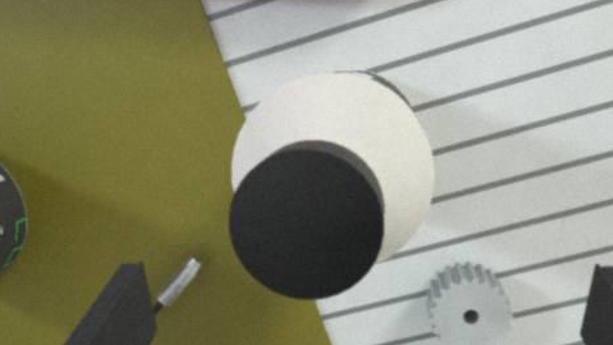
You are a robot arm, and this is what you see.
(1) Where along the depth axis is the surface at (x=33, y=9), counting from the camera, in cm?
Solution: 25.6
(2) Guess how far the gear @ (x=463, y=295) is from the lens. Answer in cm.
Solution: 23.2
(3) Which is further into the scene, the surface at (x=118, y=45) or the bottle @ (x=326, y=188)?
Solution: surface at (x=118, y=45)
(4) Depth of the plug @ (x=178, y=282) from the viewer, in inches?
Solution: 10.4
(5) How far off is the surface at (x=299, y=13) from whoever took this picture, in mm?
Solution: 239
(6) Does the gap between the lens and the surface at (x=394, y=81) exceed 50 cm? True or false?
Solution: False
